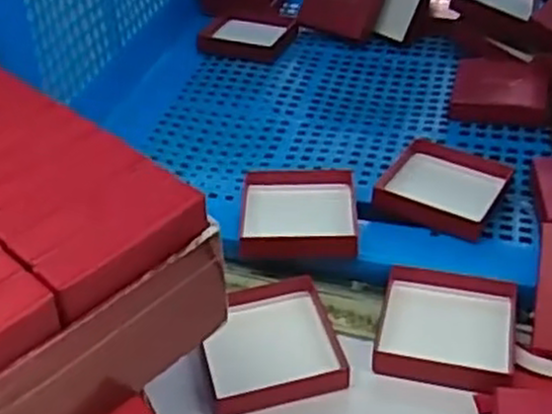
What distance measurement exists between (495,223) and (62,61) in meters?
0.392

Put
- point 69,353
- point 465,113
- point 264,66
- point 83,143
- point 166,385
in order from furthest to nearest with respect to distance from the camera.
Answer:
point 264,66 > point 465,113 > point 166,385 > point 83,143 > point 69,353

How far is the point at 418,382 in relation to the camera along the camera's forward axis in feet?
1.696

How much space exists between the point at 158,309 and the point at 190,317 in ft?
0.094

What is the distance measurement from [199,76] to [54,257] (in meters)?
0.495

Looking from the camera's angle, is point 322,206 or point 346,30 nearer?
point 322,206

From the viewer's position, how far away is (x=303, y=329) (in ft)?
1.818

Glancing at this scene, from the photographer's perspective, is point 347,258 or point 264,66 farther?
point 264,66

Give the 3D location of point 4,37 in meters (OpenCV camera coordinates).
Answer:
(-0.207, -0.130, 0.585)

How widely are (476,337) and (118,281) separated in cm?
28.6

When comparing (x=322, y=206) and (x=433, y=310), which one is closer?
(x=433, y=310)

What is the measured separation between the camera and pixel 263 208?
622mm

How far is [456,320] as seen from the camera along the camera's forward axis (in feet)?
1.822

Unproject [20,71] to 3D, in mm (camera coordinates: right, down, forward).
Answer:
(-203, -108, 609)

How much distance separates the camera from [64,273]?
34.6 centimetres

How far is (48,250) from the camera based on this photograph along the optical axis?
1.164 feet

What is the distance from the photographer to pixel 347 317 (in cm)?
57.3

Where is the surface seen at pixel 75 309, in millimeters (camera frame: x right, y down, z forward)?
(-90, 46, 348)

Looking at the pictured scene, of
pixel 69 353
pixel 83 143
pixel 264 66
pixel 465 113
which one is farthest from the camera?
pixel 264 66

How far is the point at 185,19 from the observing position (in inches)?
34.83

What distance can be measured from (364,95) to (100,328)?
0.504 metres

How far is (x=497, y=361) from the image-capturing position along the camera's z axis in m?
0.525

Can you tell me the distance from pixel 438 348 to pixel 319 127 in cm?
28.7
